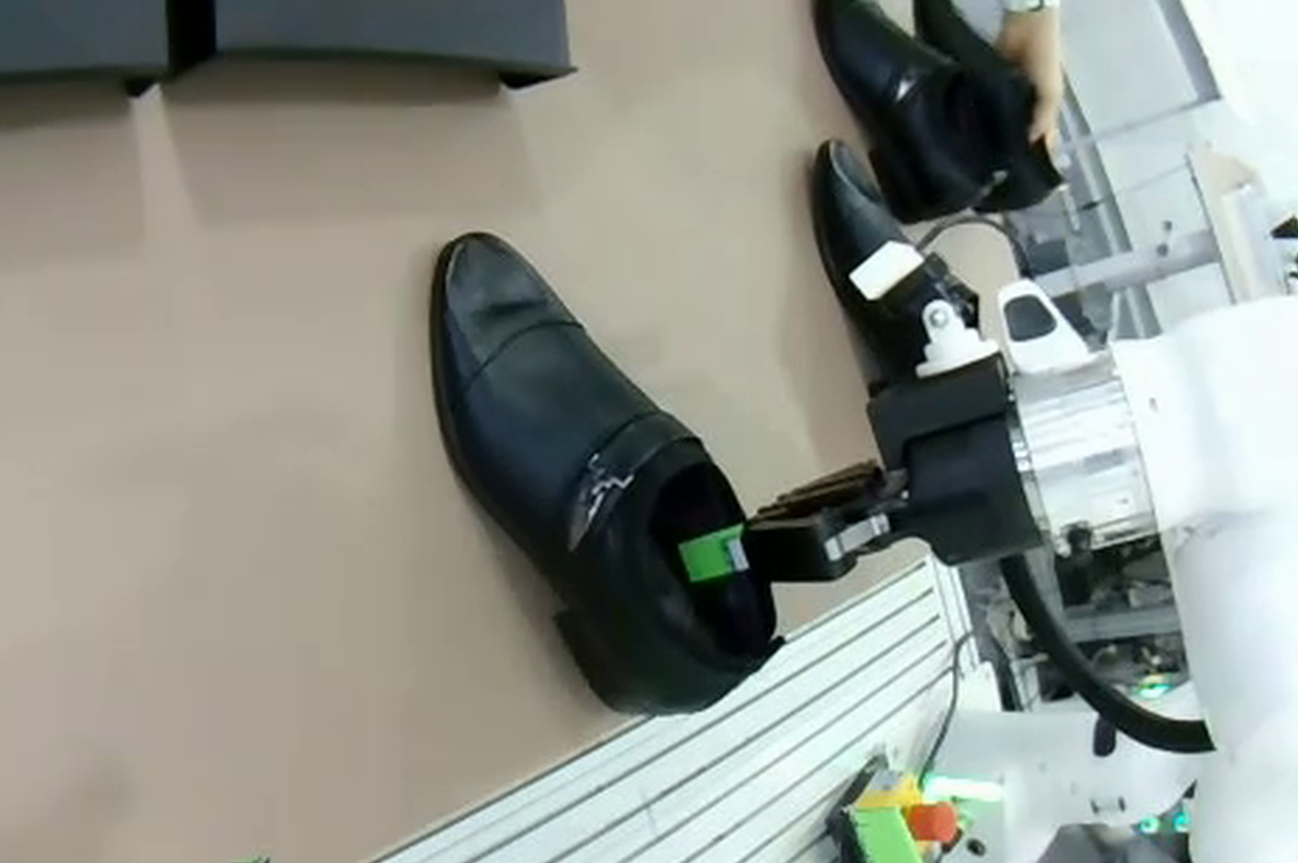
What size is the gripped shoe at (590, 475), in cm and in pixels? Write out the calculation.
Actual size ≈ 26.8 cm
Opposite edges: (446, 247), (726, 690)
Apparent size = √((726 - 446)² + (690 - 247)²) = 524 px
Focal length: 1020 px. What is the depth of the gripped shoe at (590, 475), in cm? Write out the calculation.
Depth = focal length · actual size / apparent size = 1020 · 26.8 / 524 = 52.2 cm
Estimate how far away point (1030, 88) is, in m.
0.762
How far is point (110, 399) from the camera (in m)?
0.411
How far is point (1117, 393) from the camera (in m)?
0.388
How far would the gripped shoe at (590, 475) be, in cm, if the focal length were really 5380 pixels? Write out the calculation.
Depth = focal length · actual size / apparent size = 5380 · 26.8 / 524 = 275.2 cm
